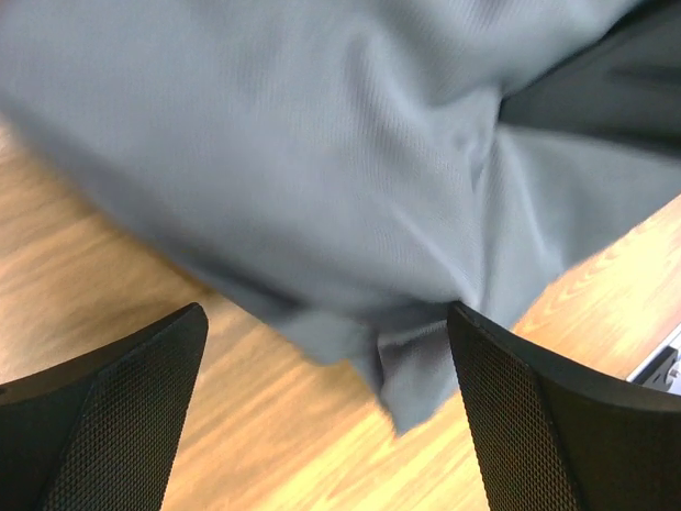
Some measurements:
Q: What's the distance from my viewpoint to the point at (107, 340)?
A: 14.5 centimetres
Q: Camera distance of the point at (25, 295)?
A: 12.8 centimetres
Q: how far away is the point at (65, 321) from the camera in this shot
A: 13.6 centimetres
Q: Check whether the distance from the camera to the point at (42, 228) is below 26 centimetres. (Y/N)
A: Y
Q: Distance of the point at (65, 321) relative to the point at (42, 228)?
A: 3.1 centimetres
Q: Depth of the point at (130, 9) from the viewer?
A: 11.3 centimetres
